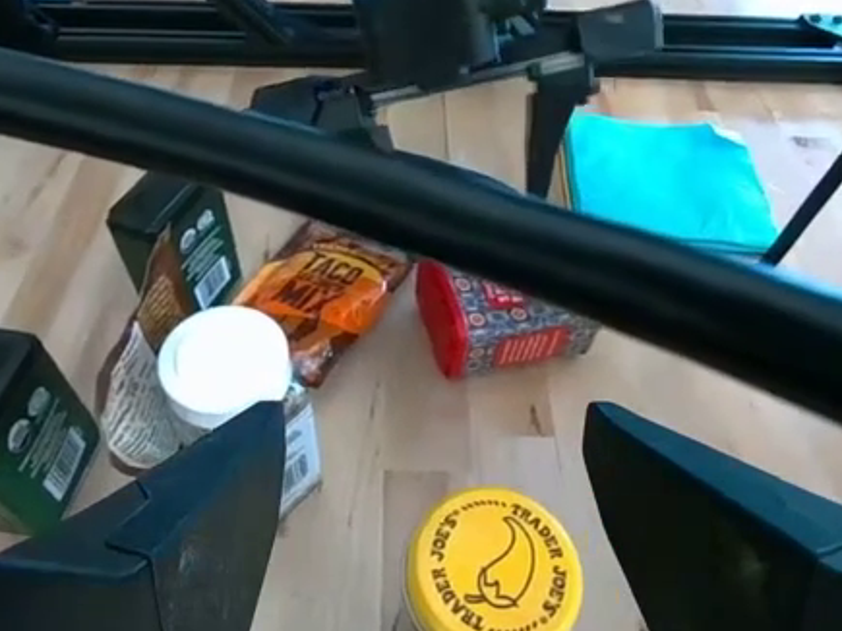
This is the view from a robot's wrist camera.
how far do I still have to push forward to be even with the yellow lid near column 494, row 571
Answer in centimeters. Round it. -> 4 centimeters
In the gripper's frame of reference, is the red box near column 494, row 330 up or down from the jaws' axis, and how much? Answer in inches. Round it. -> down 2 inches
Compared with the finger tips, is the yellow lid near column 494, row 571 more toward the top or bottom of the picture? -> bottom
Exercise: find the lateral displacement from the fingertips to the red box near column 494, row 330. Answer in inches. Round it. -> right 2 inches
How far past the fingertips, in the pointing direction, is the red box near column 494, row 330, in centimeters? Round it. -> 19 centimeters
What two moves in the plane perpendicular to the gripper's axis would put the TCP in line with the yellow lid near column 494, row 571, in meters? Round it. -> right 0.02 meters, down 0.07 meters
